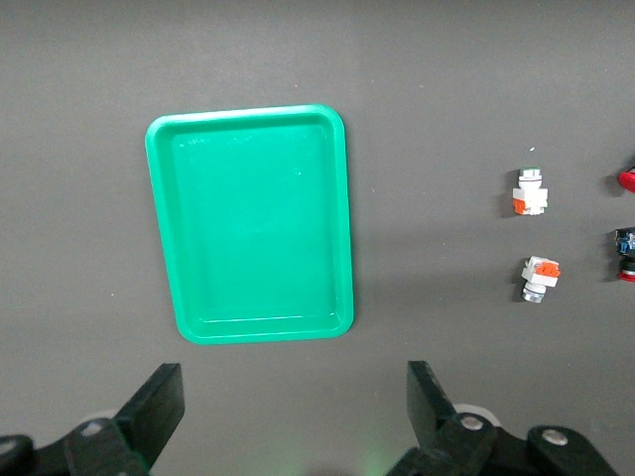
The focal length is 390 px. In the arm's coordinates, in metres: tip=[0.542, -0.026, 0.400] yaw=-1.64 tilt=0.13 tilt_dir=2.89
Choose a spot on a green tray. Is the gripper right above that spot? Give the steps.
Green tray: at (250, 187)
Going straight down, the gripper lands at: (319, 225)
Gap right in the picture ≈ -0.097 m
Gap up in the picture ≈ 0.055 m
Picture right, in the arm's axes = (cos(yaw), sin(yaw)) = (cos(-1.64), sin(-1.64)) = (-0.069, -0.998)
Picture up, in the arm's axes = (-sin(yaw), cos(yaw)) = (0.998, -0.069)
Move = gap right · picture right + gap up · picture up = -0.097 · (-0.069, -0.998) + 0.055 · (0.998, -0.069) = (0.062, 0.093) m
New position = tip + move = (0.542, -0.026) + (0.062, 0.093) = (0.604, 0.067) m
Length of the move = √(0.062² + 0.093²) = 0.112 m
Lined up (within 0.02 m)? 0.112 ≥ 0.02, so no
